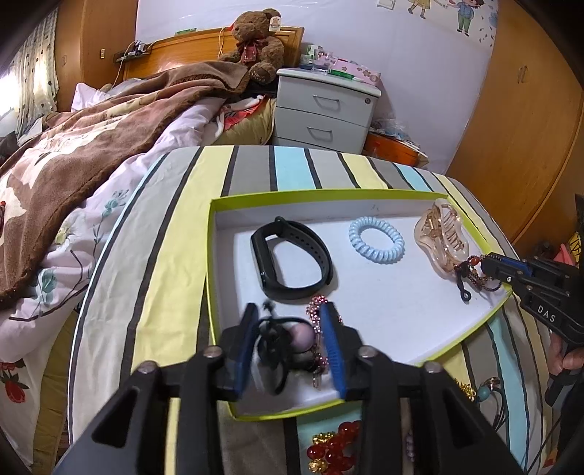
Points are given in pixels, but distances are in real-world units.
Straight-line distance, point (x=120, y=162) to point (x=197, y=243)? Round it. Tell me briefly.
About 0.36 m.

Compute the depth of point (x=421, y=117) in camera coordinates. Round it. Tell me briefly.
0.96 m from the camera.

Checking: how far is point (x=197, y=243) from my camera right now? Round it. Answer in a sentence.
The camera is 0.17 m from point (x=197, y=243).

Please compute the straight-line distance between point (x=198, y=194) and point (x=238, y=224). Round it. Tell me briefly.
Around 0.07 m.

Along the viewing direction, how far away is point (x=238, y=224)? Round it. Answer in a sentence.
It's roughly 0.18 m from the lens.

Compute the depth of point (x=348, y=365) in camera coordinates. Round it. Answer in a sentence.
It's 0.07 m away.

How far is point (x=120, y=162) from me, looking through this camera? Round it. Tell me briefly.
0.33 m, roughly.

